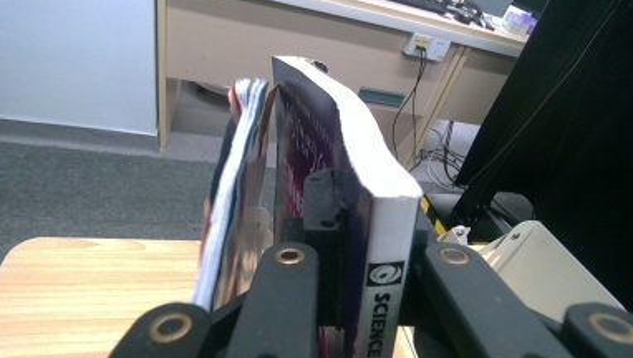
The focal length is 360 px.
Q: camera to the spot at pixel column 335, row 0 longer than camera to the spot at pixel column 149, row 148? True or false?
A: False.
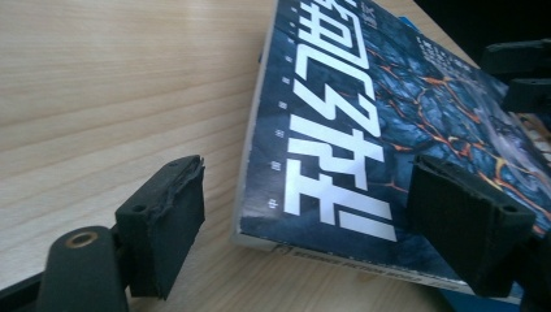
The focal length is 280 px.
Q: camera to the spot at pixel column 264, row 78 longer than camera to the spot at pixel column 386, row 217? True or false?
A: True.
